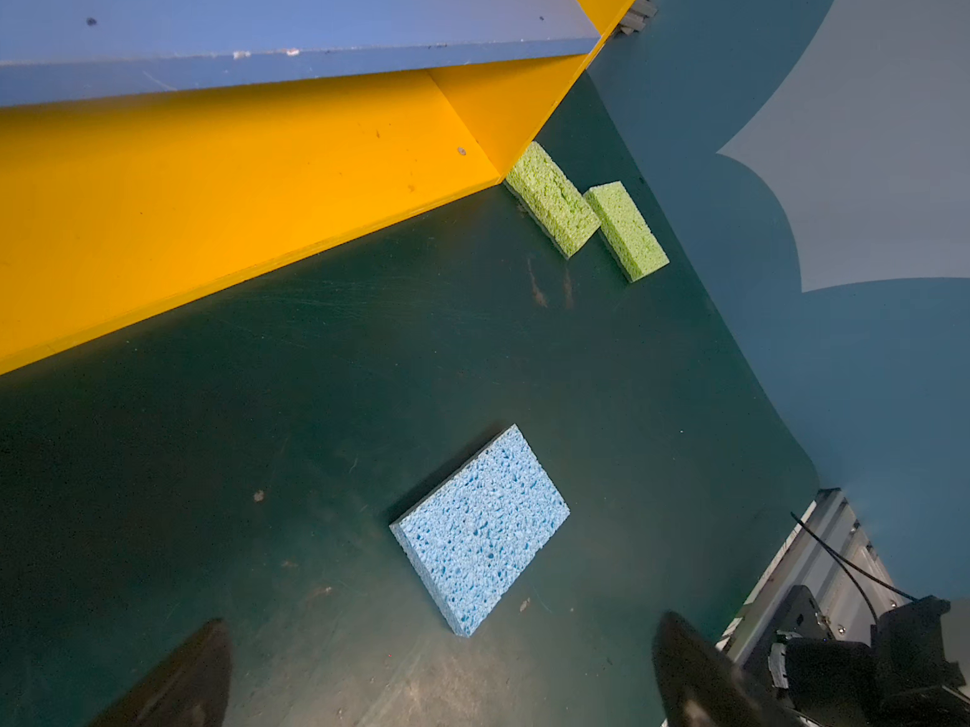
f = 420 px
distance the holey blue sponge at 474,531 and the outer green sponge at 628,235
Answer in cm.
38.0

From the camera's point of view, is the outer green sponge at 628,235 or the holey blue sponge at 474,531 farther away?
outer green sponge

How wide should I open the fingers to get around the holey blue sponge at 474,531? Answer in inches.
3.0

